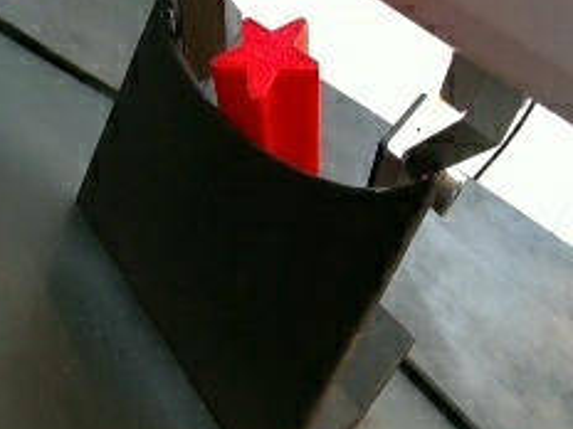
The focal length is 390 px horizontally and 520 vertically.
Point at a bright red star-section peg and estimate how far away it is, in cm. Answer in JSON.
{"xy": [267, 85], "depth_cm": 11.7}
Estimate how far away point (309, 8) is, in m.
0.61
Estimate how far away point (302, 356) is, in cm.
10.3
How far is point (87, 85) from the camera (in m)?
0.36
